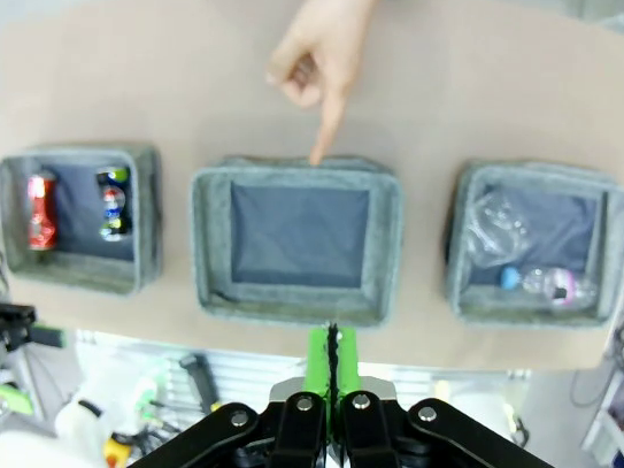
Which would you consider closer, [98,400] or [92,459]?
[92,459]

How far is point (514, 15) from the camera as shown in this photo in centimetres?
52.6

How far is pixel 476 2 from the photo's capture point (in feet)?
1.73

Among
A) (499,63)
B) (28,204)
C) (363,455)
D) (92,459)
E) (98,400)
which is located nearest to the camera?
(363,455)

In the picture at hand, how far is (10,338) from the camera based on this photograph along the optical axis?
35.3 cm

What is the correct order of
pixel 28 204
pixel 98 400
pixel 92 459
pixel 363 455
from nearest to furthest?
pixel 363 455, pixel 92 459, pixel 28 204, pixel 98 400

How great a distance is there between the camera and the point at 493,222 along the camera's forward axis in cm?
57.1

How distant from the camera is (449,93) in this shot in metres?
0.57

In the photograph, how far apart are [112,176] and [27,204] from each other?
22.4cm

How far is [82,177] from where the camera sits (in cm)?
64.2

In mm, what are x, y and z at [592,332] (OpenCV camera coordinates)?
(514, 175, 638)

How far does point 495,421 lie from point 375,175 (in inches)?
22.44

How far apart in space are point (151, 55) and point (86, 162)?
20.6 centimetres

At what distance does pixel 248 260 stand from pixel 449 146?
35.0 centimetres

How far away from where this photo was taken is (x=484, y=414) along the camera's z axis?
29.63 inches

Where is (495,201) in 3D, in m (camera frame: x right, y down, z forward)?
(0.268, -0.048, 0.576)

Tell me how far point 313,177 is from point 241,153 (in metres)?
0.11

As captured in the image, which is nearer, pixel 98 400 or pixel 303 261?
pixel 303 261

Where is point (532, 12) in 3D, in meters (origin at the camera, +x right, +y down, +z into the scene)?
(0.338, -0.340, 0.521)

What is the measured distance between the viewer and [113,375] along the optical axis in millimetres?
830

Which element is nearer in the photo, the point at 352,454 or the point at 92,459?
the point at 352,454

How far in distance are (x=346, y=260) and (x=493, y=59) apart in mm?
379

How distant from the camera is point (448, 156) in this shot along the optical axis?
590 millimetres
